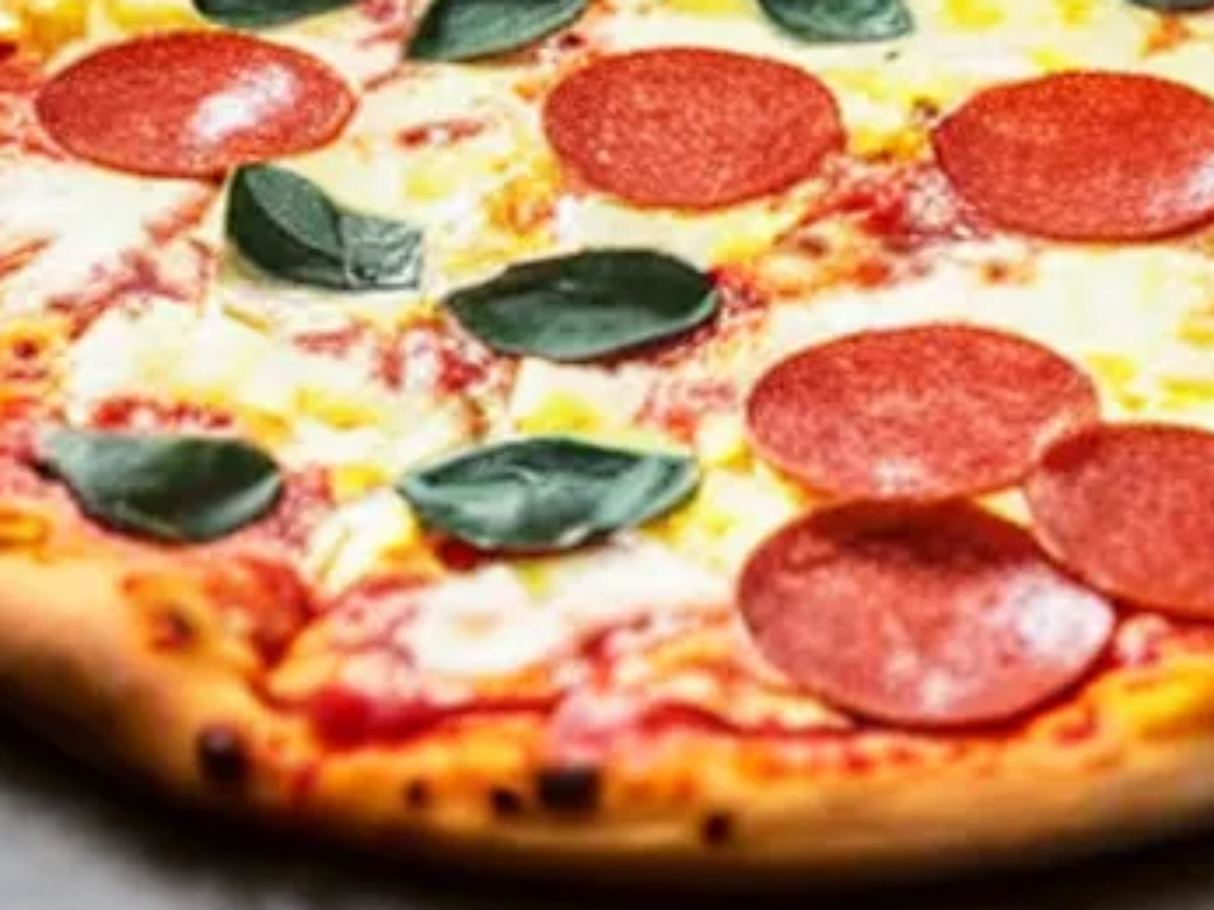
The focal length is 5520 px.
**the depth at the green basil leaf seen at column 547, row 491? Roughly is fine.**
Roughly 0.93 m

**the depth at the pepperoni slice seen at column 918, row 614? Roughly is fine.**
Roughly 0.90 m

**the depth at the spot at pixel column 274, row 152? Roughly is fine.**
Roughly 1.04 m

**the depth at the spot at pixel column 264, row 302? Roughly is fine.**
Roughly 0.99 m

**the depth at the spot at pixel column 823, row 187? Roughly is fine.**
Roughly 1.03 m

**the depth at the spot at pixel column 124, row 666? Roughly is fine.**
Roughly 0.89 m

